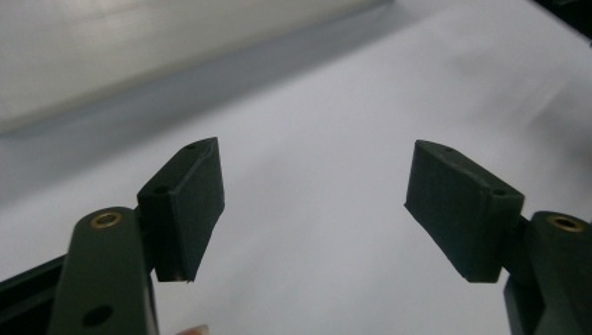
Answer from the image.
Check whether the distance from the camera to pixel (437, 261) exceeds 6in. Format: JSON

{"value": true}

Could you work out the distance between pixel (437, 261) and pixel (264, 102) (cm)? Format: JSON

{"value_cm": 17.1}

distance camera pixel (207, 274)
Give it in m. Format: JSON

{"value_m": 0.168}

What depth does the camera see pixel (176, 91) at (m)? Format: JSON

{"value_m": 0.224}

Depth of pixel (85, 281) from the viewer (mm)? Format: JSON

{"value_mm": 54}

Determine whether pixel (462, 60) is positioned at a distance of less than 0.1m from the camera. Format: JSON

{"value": false}

